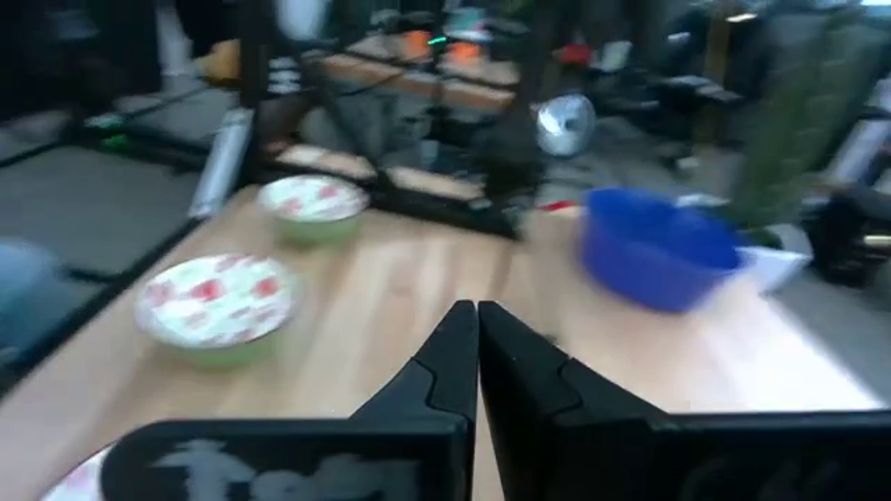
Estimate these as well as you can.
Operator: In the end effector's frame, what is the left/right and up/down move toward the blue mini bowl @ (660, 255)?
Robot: Right 12.4 cm, down 4.7 cm.
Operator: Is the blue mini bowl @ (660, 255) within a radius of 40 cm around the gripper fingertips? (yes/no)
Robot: Yes.
